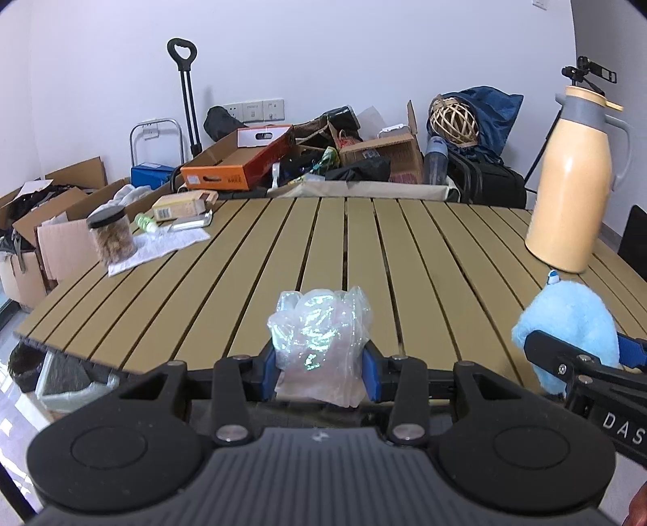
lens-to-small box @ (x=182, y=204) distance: 62.1 cm
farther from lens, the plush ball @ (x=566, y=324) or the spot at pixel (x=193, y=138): the spot at pixel (x=193, y=138)
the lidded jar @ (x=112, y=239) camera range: 45.6 cm
